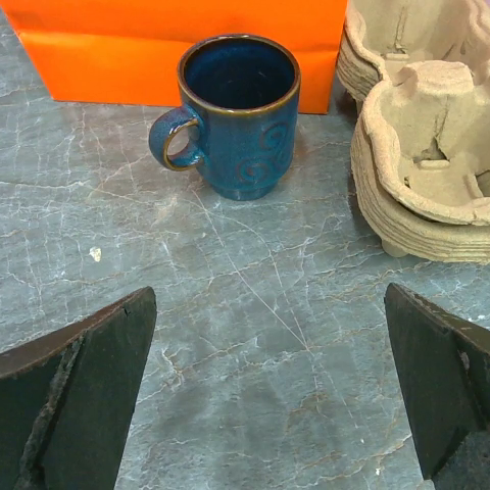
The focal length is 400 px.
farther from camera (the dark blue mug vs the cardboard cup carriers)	The cardboard cup carriers.
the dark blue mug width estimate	6.8 cm.
